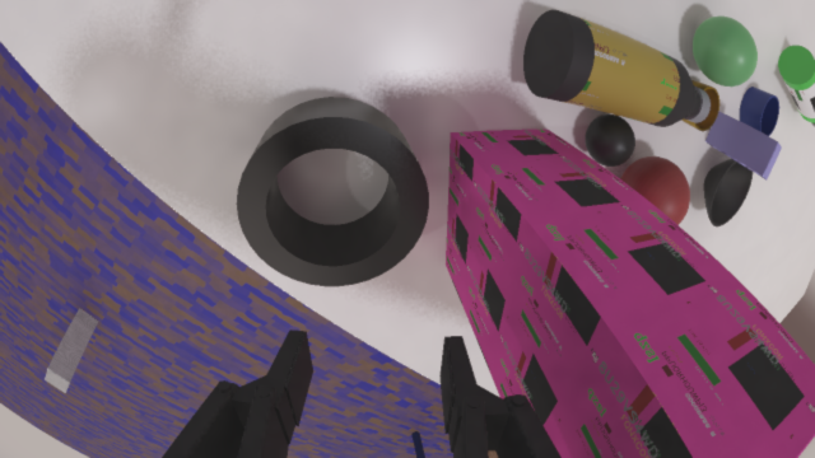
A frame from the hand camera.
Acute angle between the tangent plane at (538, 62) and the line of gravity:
0 degrees
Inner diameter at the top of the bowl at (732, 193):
8.1 centimetres
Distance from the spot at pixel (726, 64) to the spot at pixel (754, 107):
13.5 centimetres
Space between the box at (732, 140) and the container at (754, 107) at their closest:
3.5 centimetres
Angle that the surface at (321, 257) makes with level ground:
90 degrees
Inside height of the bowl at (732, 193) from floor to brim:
2.9 centimetres
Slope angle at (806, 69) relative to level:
89 degrees
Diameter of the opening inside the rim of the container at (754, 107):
4.7 centimetres
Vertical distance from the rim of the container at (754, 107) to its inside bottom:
2.7 centimetres
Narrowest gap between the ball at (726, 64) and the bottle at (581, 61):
1.5 centimetres
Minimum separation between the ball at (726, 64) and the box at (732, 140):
5.3 centimetres
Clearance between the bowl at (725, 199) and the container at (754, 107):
3.2 centimetres
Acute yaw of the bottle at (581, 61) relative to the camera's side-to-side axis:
7 degrees
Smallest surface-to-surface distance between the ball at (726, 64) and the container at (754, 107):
8.3 centimetres
